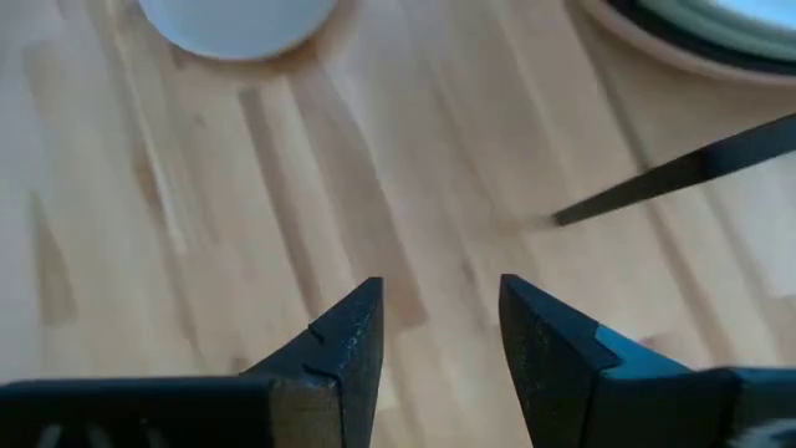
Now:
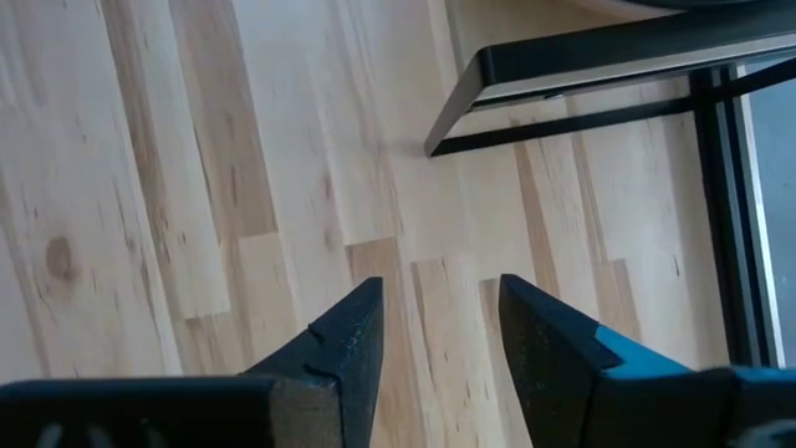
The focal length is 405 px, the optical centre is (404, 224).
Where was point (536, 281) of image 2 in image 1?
[700, 333]
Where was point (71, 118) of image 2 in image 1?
[241, 251]
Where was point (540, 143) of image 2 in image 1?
[668, 194]
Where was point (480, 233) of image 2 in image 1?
[628, 292]
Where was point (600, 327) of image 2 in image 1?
on the gripper
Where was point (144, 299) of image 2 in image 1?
hidden
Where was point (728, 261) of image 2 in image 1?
out of view
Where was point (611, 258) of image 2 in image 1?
[779, 294]
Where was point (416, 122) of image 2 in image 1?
[541, 198]
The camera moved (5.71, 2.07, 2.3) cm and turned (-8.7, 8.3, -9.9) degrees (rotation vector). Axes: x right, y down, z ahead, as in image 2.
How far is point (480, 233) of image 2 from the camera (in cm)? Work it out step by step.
Same point in image 1: (628, 292)
Lens distortion: small
With the camera's turn undone = (628, 292) rotated by (8.7, -8.3, 9.9) degrees = (545, 257)
Disparity in x = 545 - 480 = 65 px
Pixels from centre = 545 - 404 = 141 px
Depth = (focal length * move right - pixels from centre * move ahead) / disparity = (405 * 5.71 - 141 * 2.3) / 65 = (2312.55 - 324.3) / 65 = 1988.25 / 65 = 30.6 cm
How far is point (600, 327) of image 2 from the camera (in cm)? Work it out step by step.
Same point in image 1: it moves with the camera, so can't triangulate
Estimated depth ~ 7.5 cm
